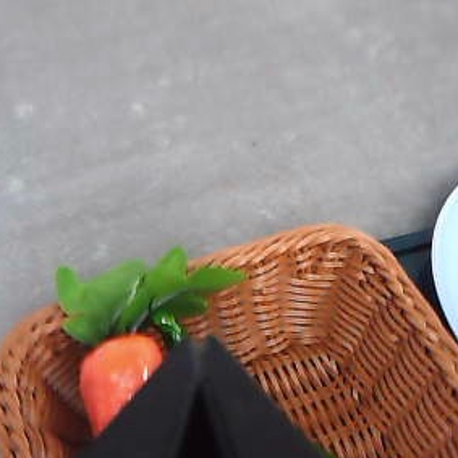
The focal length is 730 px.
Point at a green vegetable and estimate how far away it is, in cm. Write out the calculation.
Position in the image: (128, 296)
Edges: (65, 313), (231, 286)
Apparent size = √((231 - 65)² + (313 - 286)²) = 168 px
Actual size ≈ 7.8 cm
Distance from the camera = focal length × actual size / apparent size = 730 × 7.8 / 168 = 33.9 cm
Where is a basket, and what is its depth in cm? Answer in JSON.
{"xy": [334, 329], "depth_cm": 37.9}
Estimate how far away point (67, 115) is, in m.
0.53
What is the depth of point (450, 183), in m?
0.47
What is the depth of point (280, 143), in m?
0.50
